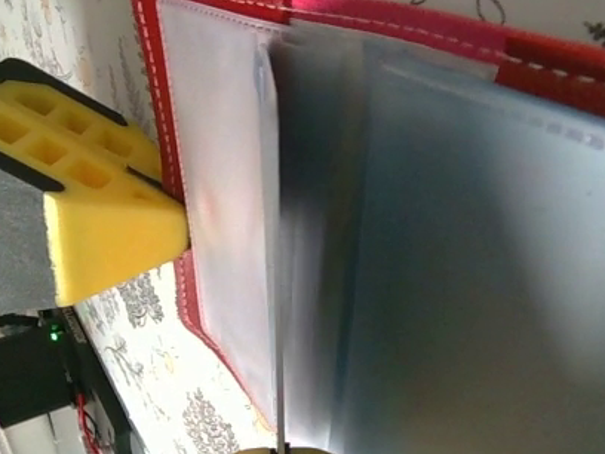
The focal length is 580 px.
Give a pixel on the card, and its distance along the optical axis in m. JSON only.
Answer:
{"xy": [506, 275], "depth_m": 0.074}

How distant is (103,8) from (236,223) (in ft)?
0.37

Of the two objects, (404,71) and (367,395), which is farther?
(367,395)

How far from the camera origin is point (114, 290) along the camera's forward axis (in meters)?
0.28

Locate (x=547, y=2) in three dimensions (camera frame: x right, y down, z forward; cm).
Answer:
(2.7, -2.5, 6.6)

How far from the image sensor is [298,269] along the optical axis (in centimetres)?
11.2

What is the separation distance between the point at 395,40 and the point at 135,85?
0.12 m

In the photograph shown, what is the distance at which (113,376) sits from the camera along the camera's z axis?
0.34 m

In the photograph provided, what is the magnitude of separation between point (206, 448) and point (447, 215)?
169mm

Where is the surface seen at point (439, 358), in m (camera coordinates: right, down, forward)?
(0.021, 0.020, 0.088)

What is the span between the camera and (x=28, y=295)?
0.486 ft

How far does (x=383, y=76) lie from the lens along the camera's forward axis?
0.277 feet

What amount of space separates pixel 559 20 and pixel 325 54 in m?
0.04

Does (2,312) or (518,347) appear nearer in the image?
(518,347)

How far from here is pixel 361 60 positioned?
0.285 ft

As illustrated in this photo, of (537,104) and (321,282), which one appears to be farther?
(321,282)

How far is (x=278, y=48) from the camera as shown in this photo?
10.0cm

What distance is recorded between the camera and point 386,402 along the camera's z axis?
0.10m
